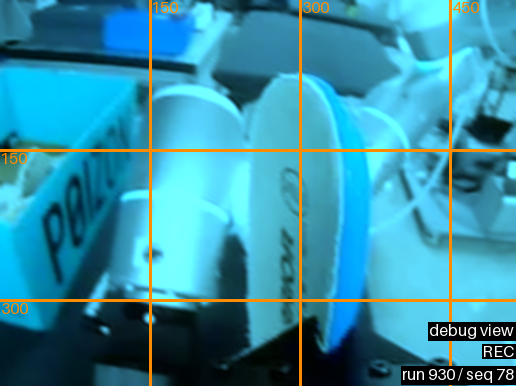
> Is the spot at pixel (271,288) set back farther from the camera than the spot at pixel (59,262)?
no
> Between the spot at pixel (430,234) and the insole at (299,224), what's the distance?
1932 mm
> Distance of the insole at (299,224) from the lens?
114 mm
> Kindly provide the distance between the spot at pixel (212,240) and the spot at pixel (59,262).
233 mm
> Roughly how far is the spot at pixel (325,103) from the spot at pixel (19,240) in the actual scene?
381 mm
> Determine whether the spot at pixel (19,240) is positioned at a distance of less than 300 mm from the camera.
no
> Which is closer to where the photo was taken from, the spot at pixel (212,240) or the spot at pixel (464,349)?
the spot at pixel (212,240)
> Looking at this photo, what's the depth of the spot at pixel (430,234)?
1868 mm
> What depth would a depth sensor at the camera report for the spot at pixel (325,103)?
101 mm
